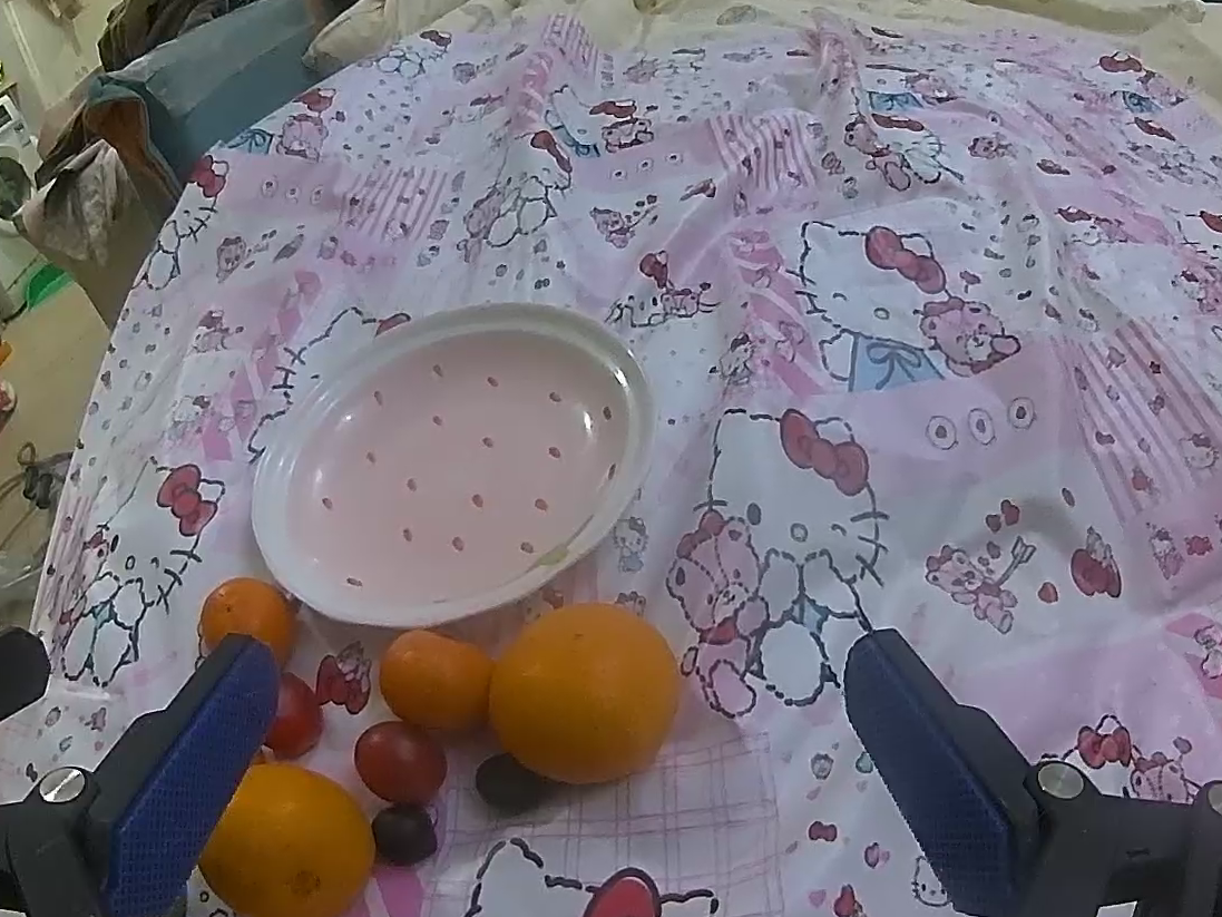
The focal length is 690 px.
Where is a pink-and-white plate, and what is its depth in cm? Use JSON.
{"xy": [438, 478], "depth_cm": 33.6}
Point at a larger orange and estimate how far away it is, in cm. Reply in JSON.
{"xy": [587, 684], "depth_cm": 20.0}
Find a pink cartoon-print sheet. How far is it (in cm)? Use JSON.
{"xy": [1014, 368], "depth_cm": 28.5}
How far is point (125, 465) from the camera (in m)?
0.360
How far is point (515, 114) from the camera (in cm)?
54.2
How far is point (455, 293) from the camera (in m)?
0.432
